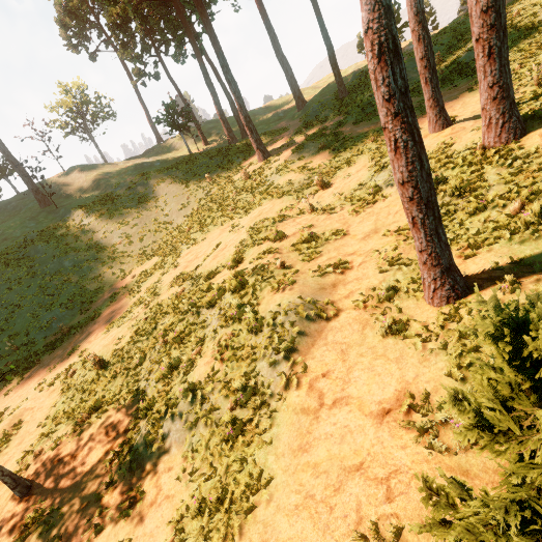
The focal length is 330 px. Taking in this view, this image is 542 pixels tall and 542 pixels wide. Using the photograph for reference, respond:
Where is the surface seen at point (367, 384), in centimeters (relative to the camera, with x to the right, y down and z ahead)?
(183, 218, 617)

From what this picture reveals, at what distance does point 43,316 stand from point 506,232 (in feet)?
88.8

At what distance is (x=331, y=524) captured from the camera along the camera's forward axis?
14.7 feet

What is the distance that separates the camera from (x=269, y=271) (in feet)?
35.8

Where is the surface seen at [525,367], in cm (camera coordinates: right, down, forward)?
(160, 61, 205)

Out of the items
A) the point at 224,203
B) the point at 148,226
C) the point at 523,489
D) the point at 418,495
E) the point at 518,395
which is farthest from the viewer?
the point at 148,226

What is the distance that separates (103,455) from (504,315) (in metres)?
11.4

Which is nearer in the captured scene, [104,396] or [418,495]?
[418,495]

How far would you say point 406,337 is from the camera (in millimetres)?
6630

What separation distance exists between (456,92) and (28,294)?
31.8 metres

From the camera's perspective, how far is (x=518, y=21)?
2012 centimetres

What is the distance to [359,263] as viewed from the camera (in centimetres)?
989

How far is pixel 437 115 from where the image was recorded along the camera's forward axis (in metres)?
13.8

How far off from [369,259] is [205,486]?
7.16 m

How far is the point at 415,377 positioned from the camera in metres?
5.80

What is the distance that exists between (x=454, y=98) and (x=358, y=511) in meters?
20.2

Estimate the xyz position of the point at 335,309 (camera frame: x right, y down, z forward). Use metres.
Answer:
(1.66, 1.01, 8.54)

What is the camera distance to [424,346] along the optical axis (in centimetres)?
626

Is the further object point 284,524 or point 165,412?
point 165,412

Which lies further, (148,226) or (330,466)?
(148,226)

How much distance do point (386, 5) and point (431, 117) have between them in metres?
10.4

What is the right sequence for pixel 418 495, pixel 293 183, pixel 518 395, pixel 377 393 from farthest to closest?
1. pixel 293 183
2. pixel 377 393
3. pixel 418 495
4. pixel 518 395

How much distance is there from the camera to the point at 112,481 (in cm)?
834
